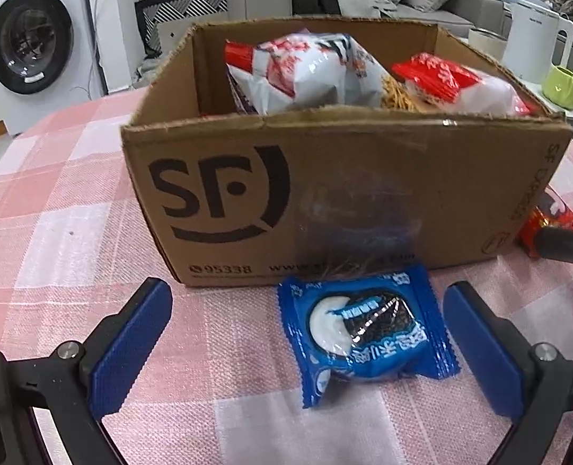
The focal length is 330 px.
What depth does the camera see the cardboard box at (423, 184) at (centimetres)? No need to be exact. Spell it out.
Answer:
twelve centimetres
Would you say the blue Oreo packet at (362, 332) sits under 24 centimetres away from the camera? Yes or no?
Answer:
yes
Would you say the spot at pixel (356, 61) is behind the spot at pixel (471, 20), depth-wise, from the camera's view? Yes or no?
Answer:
no
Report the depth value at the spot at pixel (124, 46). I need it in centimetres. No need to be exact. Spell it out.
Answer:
one hundred sixteen centimetres
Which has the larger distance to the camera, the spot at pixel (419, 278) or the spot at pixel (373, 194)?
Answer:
the spot at pixel (419, 278)
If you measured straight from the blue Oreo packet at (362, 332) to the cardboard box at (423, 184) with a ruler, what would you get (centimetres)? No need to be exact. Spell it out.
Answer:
six centimetres
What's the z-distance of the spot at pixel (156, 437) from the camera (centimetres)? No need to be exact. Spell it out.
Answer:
twelve centimetres
